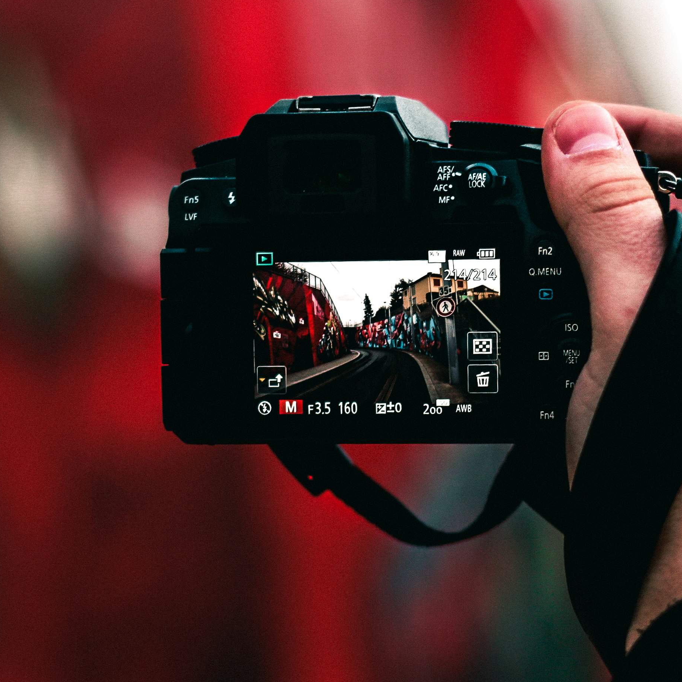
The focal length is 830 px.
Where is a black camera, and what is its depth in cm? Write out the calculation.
Location: (368, 284)
Edge pixels: (160, 280), (580, 284)
Span in the image = sqrt((580 - 160)^2 + (284 - 280)^2) = 420 px
Actual span: about 12.2 cm
Distance = focal length * actual span / span in the image = 830 * 12.2 / 420 = 24.1 cm
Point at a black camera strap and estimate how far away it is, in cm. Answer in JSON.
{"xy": [672, 403], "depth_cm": 20.6}
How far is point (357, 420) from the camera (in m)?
0.24
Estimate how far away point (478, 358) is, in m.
0.24
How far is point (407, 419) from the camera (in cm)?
24.1
